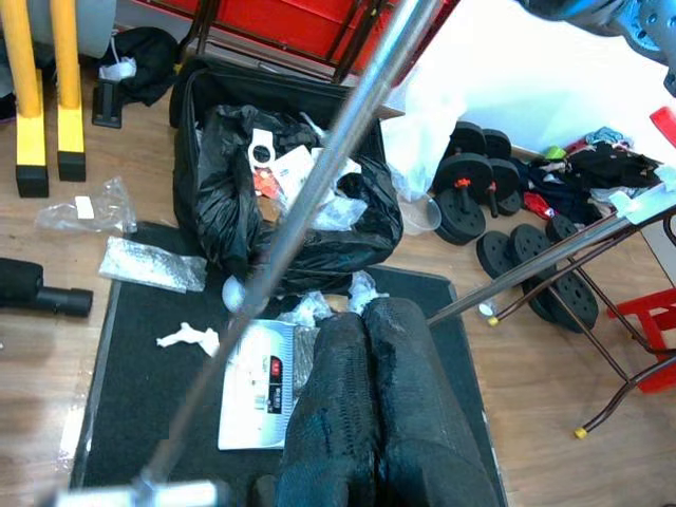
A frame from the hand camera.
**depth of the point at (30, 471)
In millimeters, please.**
about 632 millimeters

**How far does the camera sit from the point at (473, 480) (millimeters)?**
about 67 millimeters

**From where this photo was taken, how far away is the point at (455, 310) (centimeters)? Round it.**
about 57 centimeters

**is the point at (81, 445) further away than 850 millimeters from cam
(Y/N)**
N

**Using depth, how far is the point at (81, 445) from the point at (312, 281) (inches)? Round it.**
about 20 inches

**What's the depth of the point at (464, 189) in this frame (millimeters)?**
about 1361 millimeters

